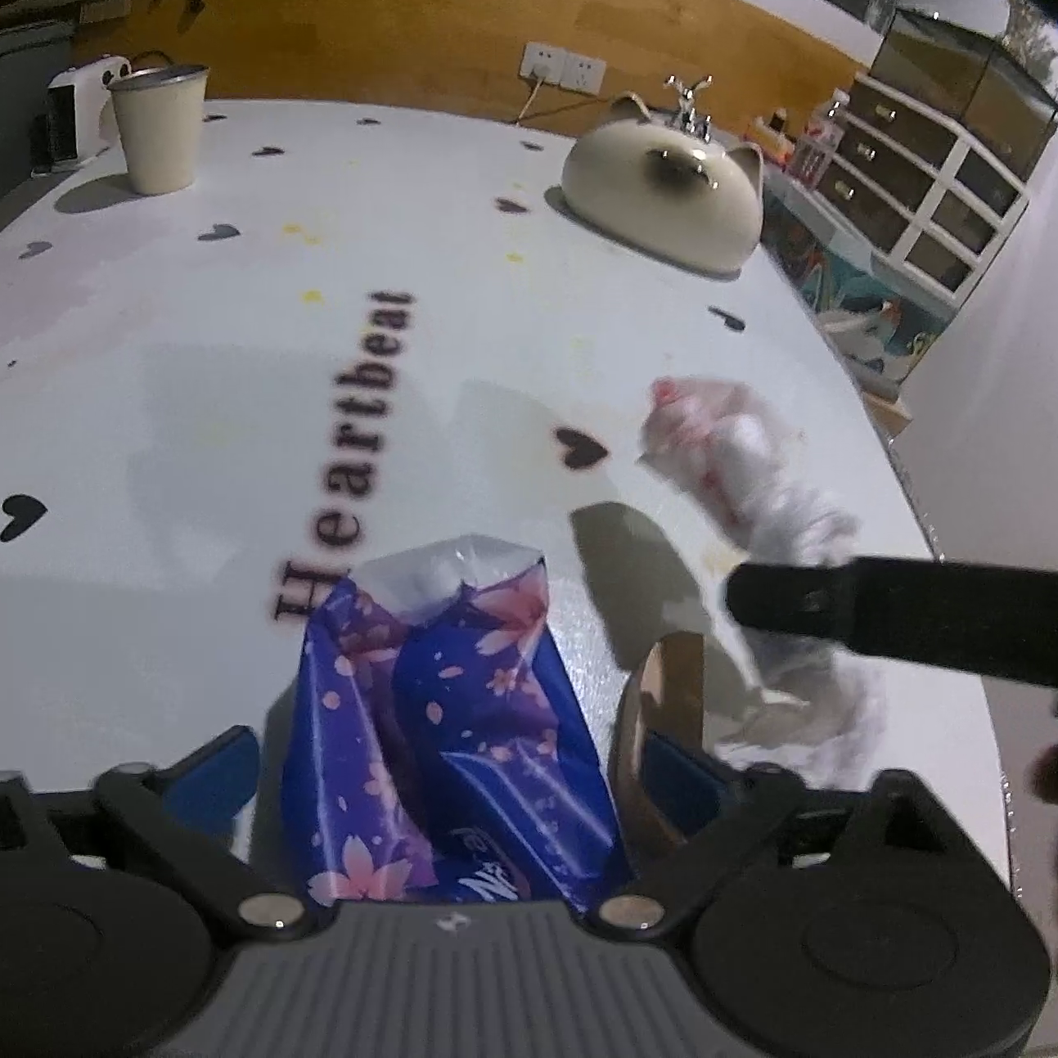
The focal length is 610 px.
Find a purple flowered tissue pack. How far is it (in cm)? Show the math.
Position in the image: (444, 731)
Endpoints: (285, 771), (582, 713)
Apparent span = √((582 - 285)² + (771 - 713)²) = 303 px
Actual span ≈ 7.8 cm
Distance from the camera = focal length × actual span / apparent span = 610 × 7.8 / 303 = 15.7 cm
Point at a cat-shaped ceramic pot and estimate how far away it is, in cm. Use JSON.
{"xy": [664, 200], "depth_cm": 38.4}
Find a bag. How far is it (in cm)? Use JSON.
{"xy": [754, 501], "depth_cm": 17.5}
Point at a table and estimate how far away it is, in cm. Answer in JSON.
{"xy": [126, 404], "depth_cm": 25.1}
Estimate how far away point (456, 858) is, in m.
0.134
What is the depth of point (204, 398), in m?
0.260
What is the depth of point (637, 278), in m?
0.396
